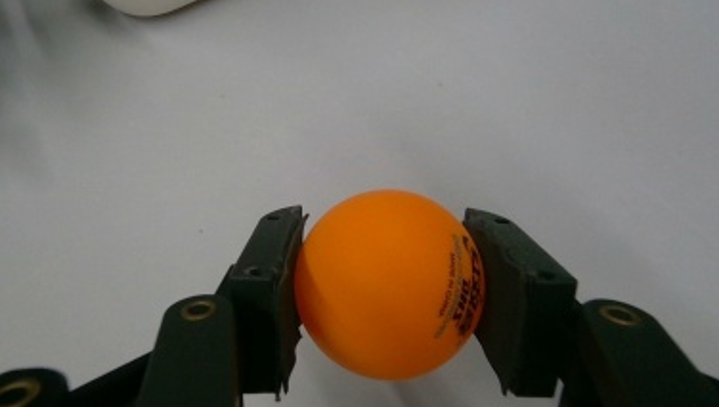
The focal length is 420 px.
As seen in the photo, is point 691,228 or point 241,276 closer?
point 241,276

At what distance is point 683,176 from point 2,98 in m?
0.32

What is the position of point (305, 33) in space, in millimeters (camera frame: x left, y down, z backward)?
(29, -91, -222)

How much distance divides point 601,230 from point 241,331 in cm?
14.0

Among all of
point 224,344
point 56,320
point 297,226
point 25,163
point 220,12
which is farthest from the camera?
point 220,12

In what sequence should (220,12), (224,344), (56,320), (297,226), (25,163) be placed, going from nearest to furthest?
1. (224,344)
2. (297,226)
3. (56,320)
4. (25,163)
5. (220,12)

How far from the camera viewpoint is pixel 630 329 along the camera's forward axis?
64 mm

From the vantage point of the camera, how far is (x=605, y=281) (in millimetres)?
147

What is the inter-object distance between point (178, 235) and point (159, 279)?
1.9 cm

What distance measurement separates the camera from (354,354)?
2.94 inches

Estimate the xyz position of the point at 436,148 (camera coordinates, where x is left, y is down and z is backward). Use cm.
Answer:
(-3.3, -2.4, -18.0)

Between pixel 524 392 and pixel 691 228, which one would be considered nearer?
pixel 524 392

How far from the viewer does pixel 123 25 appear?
9.24 inches

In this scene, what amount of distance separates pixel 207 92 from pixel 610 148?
0.18m

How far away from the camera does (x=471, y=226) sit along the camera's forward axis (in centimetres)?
9.4

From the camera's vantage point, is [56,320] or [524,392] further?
[56,320]

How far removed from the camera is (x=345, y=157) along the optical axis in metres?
0.18

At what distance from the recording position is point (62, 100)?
0.682ft

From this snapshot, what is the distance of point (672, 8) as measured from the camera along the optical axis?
21.2cm

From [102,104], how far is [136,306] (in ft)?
0.37

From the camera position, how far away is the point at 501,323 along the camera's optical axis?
0.256 feet

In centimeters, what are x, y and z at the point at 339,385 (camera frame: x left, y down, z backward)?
(0.7, 5.9, -13.5)

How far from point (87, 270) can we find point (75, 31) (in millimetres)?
158
